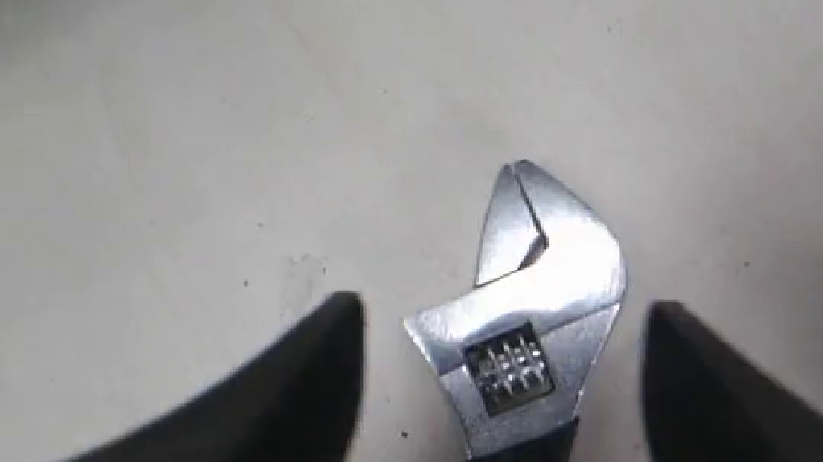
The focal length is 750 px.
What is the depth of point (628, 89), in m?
0.19
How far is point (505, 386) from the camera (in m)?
0.17
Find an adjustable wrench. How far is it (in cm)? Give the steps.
Location: (526, 334)
Edges: (412, 339), (584, 381)
Size in pixels = √((584 - 412)² + (381 - 339)²) = 177 px
True size ≈ 4.0 cm
Distance from the camera = focal length · true size / size in pixels = 750 · 4.0 / 177 = 16.9 cm
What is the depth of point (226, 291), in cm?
17.9
